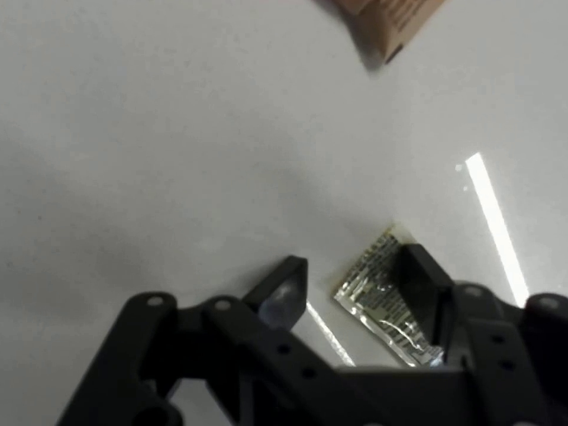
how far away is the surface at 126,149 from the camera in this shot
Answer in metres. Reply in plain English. The camera sees the surface at 126,149 at a depth of 0.12 metres.
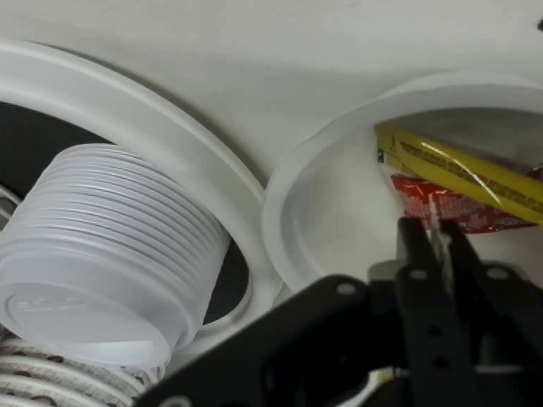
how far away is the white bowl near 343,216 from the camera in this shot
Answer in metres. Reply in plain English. The camera sees the white bowl near 343,216 at a depth of 0.24 metres.
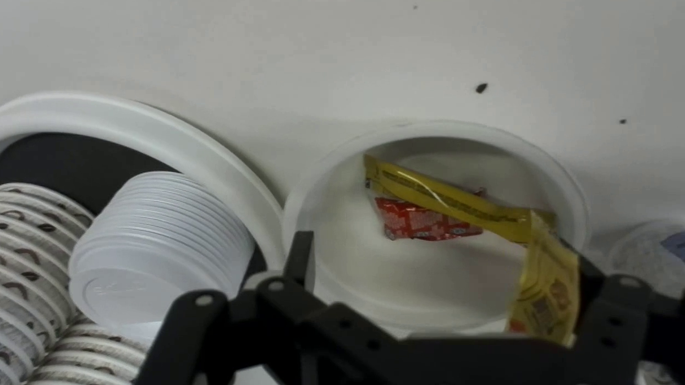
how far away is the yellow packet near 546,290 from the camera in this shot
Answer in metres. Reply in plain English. The camera sees the yellow packet near 546,290 at a depth of 0.15 metres.
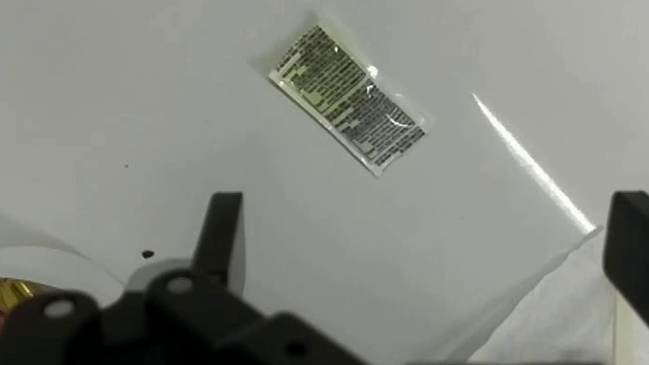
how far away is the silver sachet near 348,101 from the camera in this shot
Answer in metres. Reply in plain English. The camera sees the silver sachet near 348,101 at a depth of 0.32 metres.
